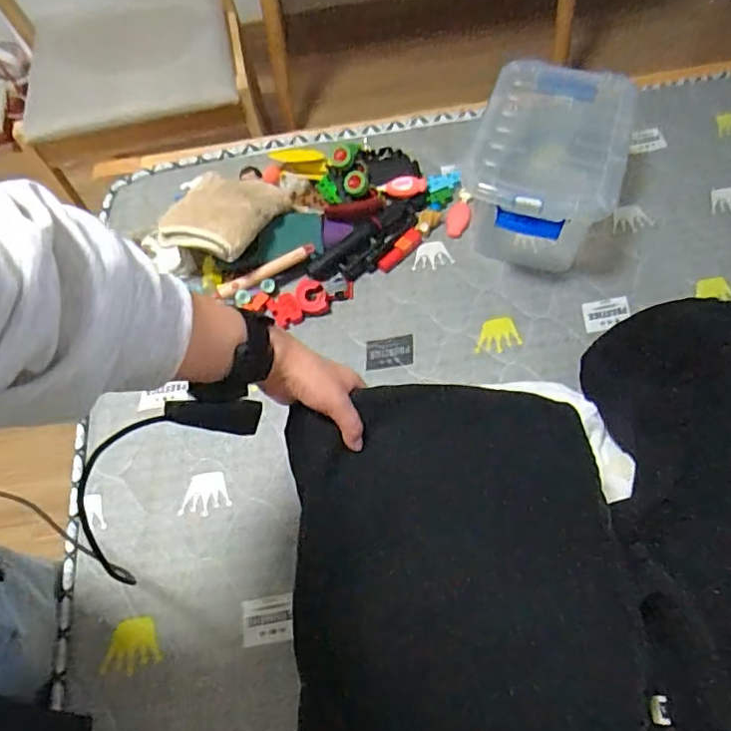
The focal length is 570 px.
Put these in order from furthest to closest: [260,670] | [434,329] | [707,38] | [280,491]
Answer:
[707,38]
[434,329]
[280,491]
[260,670]

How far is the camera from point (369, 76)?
170.8cm

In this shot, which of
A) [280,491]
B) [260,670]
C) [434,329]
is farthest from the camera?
[434,329]

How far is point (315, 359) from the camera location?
469 mm

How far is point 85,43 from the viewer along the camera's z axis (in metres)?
1.576

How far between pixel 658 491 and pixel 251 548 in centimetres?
47.3

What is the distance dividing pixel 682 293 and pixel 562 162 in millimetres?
256

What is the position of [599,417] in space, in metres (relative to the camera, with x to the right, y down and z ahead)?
(0.286, 0.063, 0.682)

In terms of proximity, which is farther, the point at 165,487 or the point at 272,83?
the point at 272,83

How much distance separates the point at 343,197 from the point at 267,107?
106.7 cm

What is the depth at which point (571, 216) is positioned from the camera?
0.706 meters

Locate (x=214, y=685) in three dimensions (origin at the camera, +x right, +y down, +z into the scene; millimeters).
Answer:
(-165, 352, 630)

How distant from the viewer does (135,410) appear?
0.796m

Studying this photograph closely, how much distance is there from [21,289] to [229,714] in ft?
1.769

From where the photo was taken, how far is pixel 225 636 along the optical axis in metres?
0.653

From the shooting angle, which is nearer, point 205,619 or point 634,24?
point 205,619

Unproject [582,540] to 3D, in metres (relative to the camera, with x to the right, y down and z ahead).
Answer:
(0.199, 0.159, 0.512)

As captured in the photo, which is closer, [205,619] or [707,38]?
[205,619]

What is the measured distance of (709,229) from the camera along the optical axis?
0.823m

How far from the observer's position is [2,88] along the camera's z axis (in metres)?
1.764

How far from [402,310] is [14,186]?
587 millimetres

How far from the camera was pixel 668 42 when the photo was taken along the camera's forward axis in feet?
5.833

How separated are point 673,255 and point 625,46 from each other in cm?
143.6
